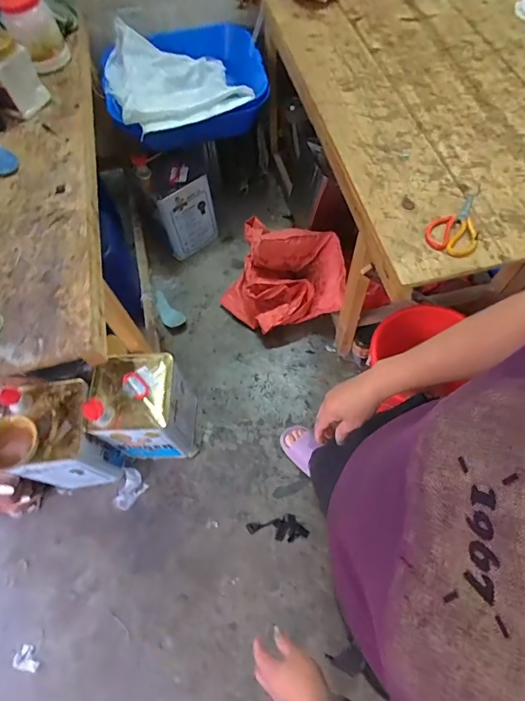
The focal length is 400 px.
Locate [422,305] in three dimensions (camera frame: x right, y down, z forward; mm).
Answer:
(482, -136, 1190)

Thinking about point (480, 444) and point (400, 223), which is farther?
point (400, 223)

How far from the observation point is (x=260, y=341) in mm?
1592

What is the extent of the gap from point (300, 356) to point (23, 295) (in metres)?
0.960

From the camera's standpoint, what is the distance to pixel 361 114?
3.758 ft

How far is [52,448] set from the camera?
107.9 cm

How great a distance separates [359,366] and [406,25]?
46.66 inches

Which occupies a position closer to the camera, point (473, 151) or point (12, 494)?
point (473, 151)

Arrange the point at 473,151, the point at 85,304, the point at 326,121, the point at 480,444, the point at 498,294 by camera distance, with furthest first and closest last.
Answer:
the point at 498,294 > the point at 326,121 > the point at 473,151 > the point at 85,304 > the point at 480,444

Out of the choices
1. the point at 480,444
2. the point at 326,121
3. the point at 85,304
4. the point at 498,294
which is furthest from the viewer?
the point at 498,294

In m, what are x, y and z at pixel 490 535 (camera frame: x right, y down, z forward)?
(0.110, 0.089, 0.191)

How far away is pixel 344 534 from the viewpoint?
0.372m

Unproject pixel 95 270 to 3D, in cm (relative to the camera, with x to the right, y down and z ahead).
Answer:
(-41.2, -19.8, 97.4)

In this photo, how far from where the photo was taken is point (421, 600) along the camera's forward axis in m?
0.210

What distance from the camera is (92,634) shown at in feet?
3.857

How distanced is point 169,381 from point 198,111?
3.297 ft

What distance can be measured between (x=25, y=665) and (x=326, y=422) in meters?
1.247

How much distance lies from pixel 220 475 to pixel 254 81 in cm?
165.6

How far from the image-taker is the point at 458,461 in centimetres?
21.9

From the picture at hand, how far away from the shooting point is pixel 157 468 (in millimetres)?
1365

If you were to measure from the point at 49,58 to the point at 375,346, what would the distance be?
56.59 inches

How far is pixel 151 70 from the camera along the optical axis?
1594 mm

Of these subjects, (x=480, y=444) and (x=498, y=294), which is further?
(x=498, y=294)
